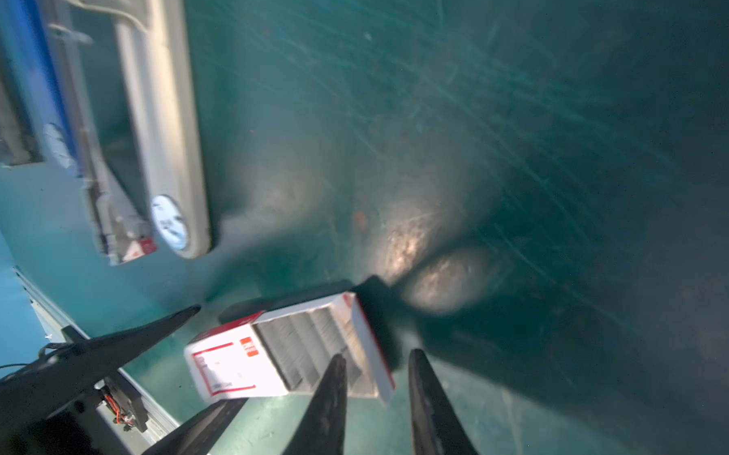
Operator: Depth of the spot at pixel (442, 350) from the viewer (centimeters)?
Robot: 10 centimeters
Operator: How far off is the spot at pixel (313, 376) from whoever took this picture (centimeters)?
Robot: 13 centimeters
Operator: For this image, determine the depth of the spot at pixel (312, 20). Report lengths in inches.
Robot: 3 inches
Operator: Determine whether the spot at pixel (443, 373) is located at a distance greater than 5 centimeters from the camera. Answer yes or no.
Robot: yes
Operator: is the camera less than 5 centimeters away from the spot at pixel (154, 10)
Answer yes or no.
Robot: no
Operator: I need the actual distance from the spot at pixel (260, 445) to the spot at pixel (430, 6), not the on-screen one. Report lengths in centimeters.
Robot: 27 centimeters
